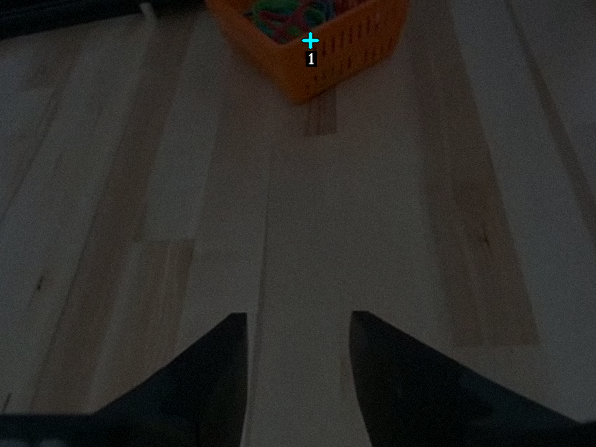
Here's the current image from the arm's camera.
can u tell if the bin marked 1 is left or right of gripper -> Right.
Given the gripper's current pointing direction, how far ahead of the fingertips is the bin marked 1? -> 21.1 cm.
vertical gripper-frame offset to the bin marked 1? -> Up by 8.5 cm.
